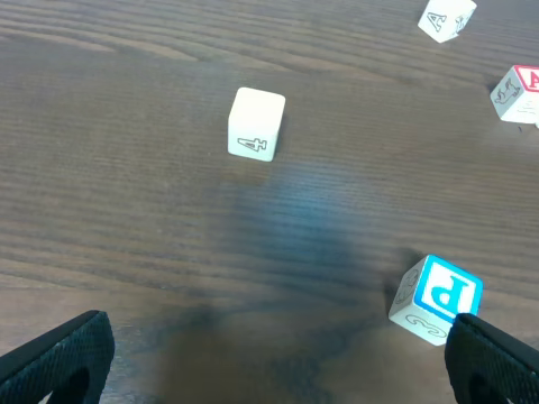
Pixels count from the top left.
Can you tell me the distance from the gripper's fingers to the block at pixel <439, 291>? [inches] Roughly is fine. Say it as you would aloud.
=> four inches
